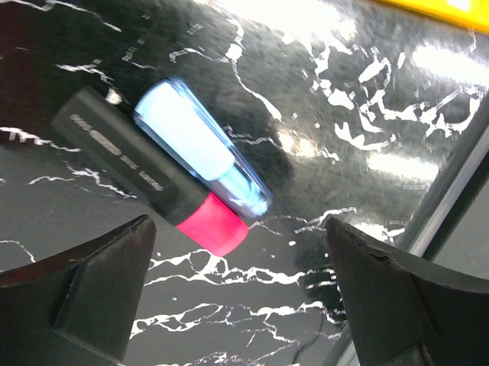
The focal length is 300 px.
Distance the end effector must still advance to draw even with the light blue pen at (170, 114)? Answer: Approx. 2.2 cm.
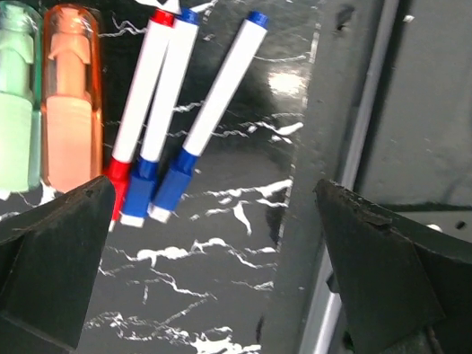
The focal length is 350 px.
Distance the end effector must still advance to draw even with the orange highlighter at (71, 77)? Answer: Approx. 3.4 cm.
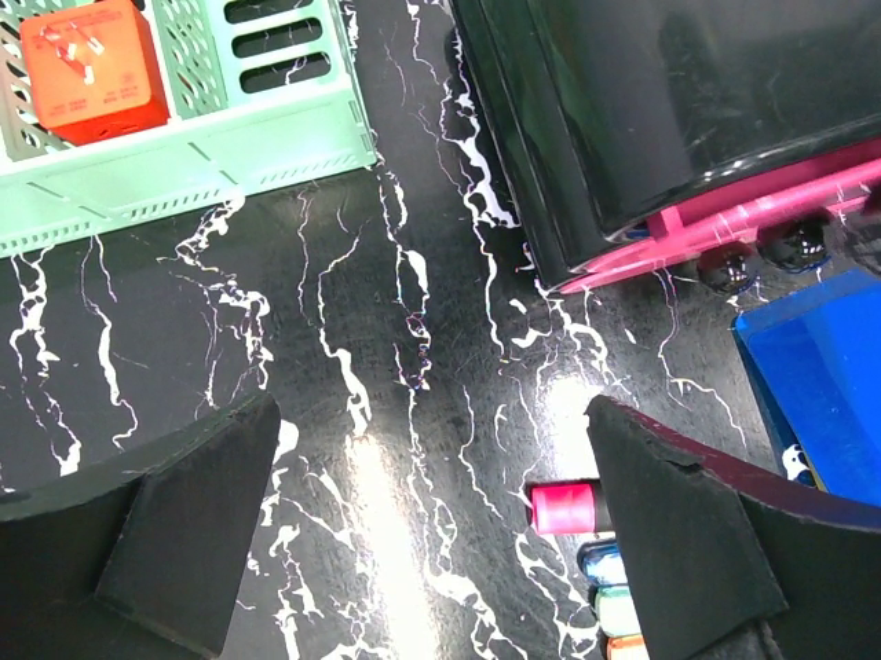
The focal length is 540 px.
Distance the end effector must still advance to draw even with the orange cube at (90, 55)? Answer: Approx. 20.1 cm.
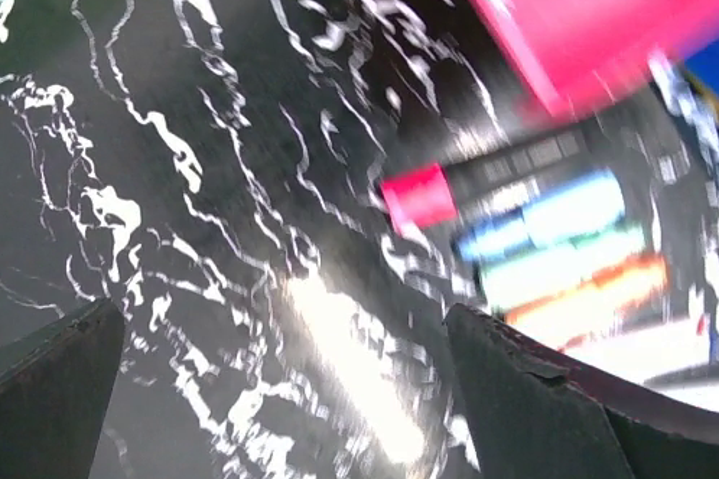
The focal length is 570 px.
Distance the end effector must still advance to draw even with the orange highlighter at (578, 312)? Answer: Approx. 7.8 cm.
